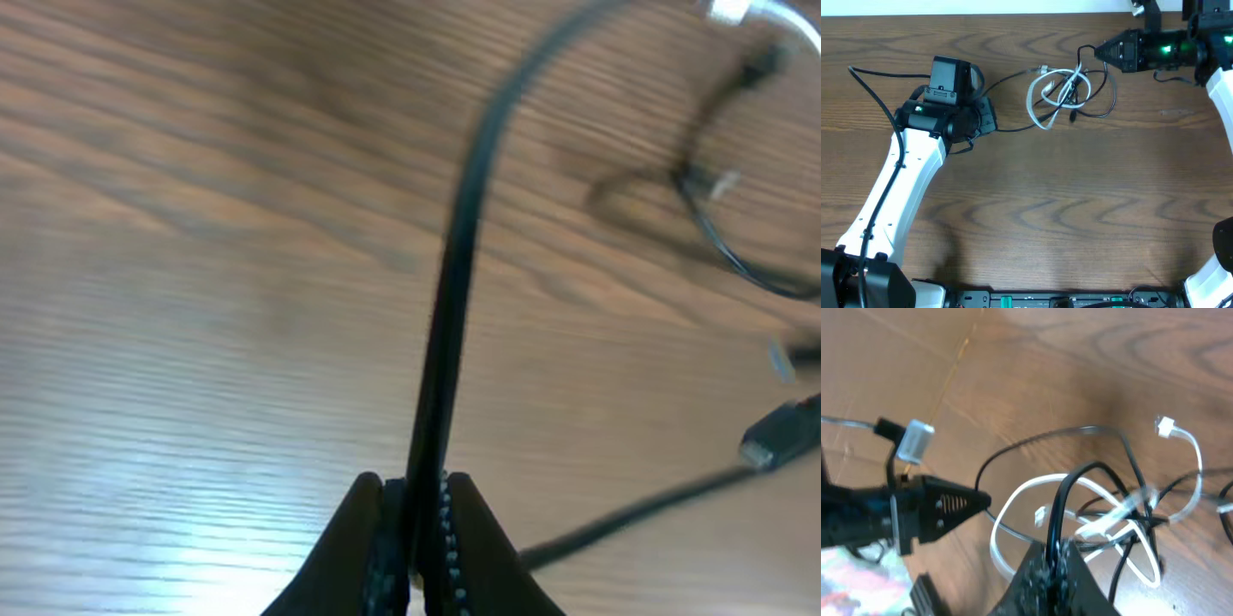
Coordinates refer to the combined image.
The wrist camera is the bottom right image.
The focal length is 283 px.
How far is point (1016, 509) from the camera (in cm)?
54.4
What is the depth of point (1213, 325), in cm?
37.9
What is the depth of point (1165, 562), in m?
0.34
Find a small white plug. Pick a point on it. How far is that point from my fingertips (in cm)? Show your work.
Where the fingertips would meet: pixel (1045, 566), depth ≈ 9.5 cm
Small white plug: pixel (1166, 425), depth ≈ 38.8 cm
Ahead = object depth - fingertip depth = 38.8 - 9.5 = 29.3 cm
Right of the fingertips ≈ 16.6 cm
Down from the fingertips ≈ -8.6 cm
Total distance = sqrt(ahead^2 + right^2 + down^2) = sqrt(29.3^2 + 16.6^2 + (-8.6)^2) = 34.8 cm
